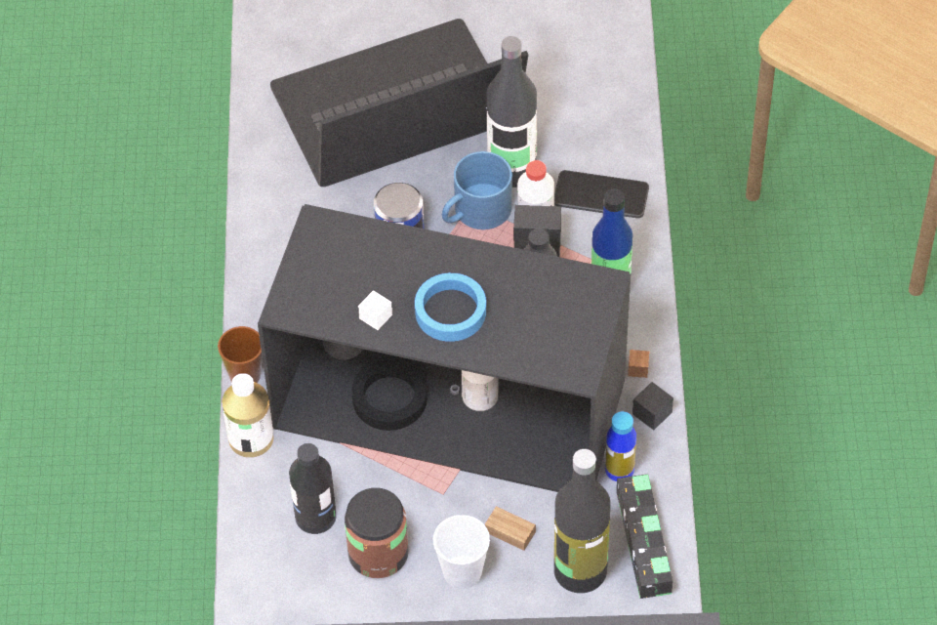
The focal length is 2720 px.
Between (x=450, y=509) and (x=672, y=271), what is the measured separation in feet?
1.754

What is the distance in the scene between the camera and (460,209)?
4.179 metres

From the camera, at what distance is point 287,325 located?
3.769 m

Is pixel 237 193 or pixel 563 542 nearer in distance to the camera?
pixel 563 542

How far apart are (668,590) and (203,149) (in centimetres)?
198.2

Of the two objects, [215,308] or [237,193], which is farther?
[215,308]

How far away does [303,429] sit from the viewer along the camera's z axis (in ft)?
13.087

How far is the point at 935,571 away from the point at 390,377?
52.86 inches

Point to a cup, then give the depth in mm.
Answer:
(241, 352), 4042 mm

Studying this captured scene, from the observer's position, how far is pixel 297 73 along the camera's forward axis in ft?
14.316

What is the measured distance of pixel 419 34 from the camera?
4.406 metres

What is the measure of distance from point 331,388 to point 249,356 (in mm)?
133

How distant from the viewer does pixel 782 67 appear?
16.401ft

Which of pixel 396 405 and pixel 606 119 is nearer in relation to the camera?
pixel 396 405

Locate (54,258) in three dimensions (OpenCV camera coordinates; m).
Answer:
(-0.813, -0.106, 5.330)

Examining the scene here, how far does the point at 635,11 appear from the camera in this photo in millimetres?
4442

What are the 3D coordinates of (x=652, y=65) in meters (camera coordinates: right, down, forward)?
(0.296, -0.397, 4.376)

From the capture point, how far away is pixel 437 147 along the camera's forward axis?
4.285 metres

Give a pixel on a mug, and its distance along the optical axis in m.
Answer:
(481, 191), 4.229 m
